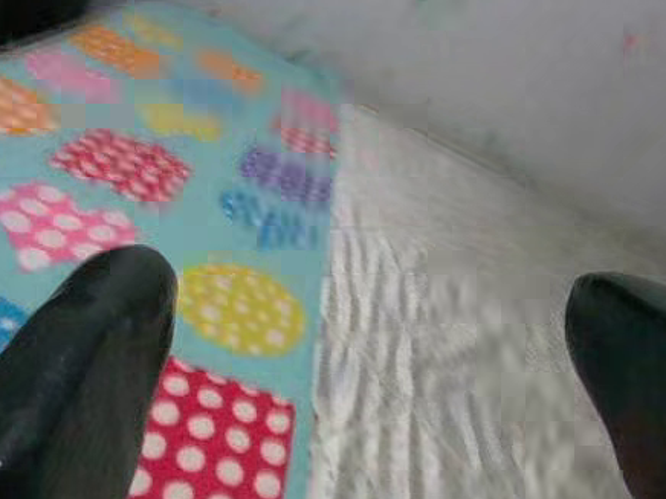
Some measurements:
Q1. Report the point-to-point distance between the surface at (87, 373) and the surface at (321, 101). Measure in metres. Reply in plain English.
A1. Close to 1.183 m.

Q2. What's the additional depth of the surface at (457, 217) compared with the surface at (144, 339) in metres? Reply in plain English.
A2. Roughly 0.953 m farther from the camera.

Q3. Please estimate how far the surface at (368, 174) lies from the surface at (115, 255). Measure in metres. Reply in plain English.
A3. Approximately 0.933 m.

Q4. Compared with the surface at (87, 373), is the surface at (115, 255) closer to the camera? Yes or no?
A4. no

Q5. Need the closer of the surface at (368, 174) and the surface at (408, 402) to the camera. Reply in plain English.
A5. The surface at (408, 402), I think.

